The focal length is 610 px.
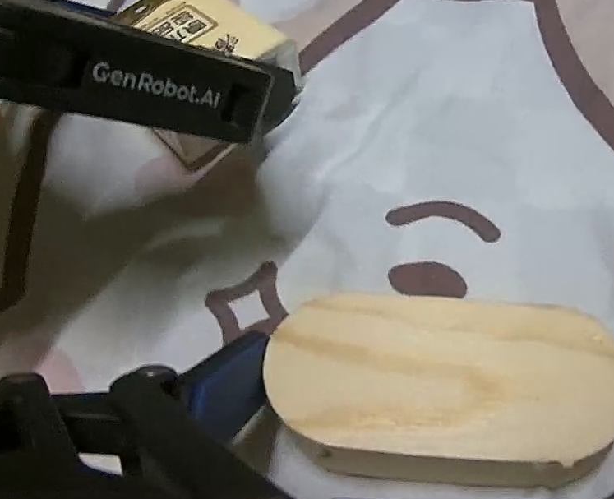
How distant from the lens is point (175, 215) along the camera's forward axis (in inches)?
8.08

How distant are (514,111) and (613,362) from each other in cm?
11.3

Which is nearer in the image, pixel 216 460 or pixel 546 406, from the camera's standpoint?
pixel 216 460

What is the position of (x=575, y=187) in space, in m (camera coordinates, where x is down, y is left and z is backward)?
(-0.019, -0.086, -0.183)

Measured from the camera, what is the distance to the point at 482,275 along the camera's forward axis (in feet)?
0.580

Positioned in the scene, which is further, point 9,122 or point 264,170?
point 9,122

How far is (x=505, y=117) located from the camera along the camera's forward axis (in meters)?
0.203

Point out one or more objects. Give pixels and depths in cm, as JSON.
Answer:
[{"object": "tissue pack", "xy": [211, 30], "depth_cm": 20.9}, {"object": "oval wooden block", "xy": [447, 376], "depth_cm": 12.4}]

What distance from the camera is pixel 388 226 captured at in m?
0.192

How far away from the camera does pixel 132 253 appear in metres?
0.200

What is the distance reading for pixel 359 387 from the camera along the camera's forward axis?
12.6 cm

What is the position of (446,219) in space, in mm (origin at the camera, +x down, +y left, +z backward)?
(-9, -44, -189)

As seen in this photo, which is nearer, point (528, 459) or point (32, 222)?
point (528, 459)

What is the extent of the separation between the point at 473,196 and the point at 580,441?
0.322 ft

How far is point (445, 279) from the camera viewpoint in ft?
0.588

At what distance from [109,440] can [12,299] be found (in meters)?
0.130

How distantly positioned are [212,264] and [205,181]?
0.033m

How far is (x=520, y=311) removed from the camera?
13.1 centimetres
